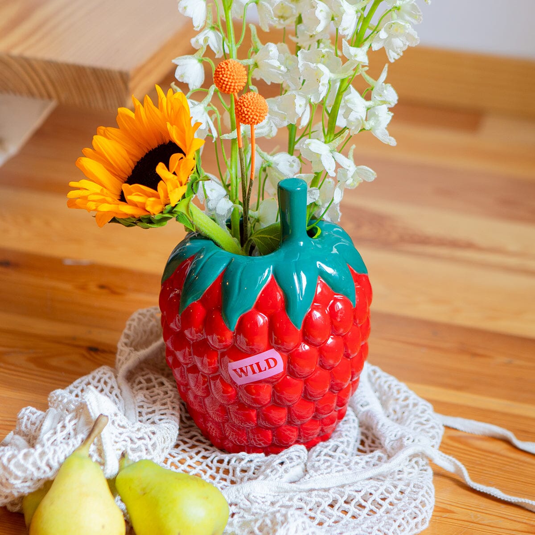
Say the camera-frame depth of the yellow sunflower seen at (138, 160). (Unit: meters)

approximately 0.783 m

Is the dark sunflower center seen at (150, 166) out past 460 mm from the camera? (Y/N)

Y

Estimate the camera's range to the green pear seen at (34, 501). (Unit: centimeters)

approximately 79.3 cm

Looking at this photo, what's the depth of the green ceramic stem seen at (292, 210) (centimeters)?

approximately 78.2 cm

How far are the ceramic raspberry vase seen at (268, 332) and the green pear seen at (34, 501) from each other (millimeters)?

approximately 220 mm

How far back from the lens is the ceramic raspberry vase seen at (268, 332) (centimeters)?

approximately 79.4 cm

